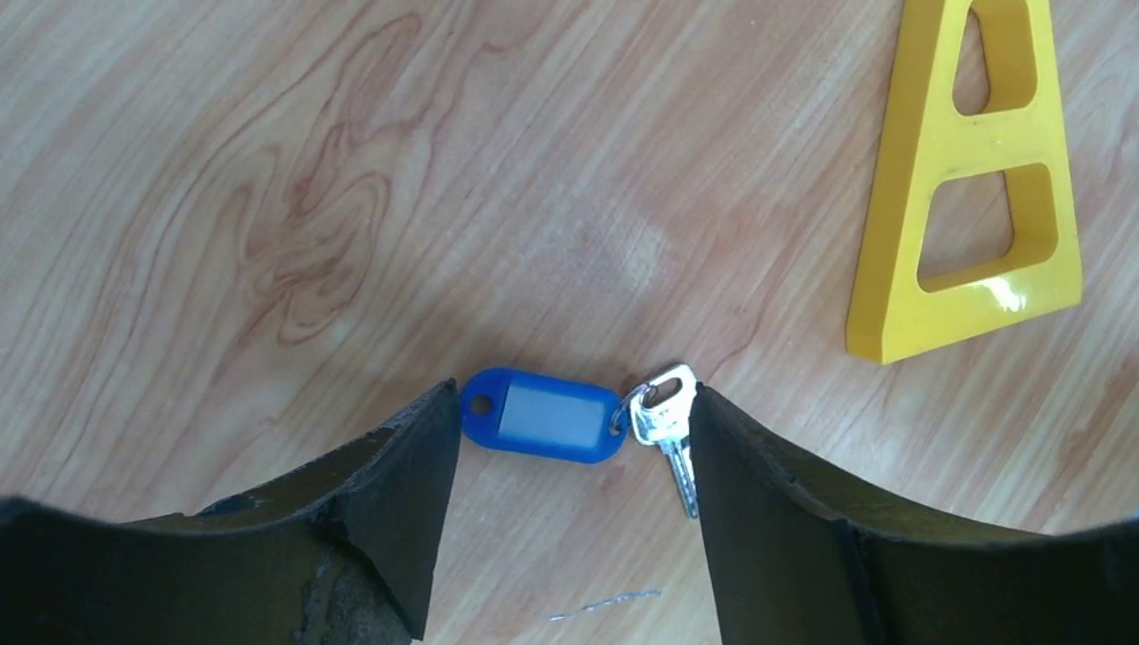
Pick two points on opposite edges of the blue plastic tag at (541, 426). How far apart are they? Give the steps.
Real size: about 2.2 cm
Opposite edges: (537, 456), (549, 377)
Size in the image = sqrt((549 - 537)^2 + (456 - 377)^2) = 80 px
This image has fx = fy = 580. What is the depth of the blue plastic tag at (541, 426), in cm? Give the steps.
Depth = focal length * real size / size in the image = 580 * 2.2 / 80 = 15.9 cm
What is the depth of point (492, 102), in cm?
14.4
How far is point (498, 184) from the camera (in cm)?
14.8
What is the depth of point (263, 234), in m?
0.13
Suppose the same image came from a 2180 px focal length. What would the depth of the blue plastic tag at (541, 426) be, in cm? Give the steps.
Depth = focal length * real size / size in the image = 2180 * 2.2 / 80 = 60.0 cm
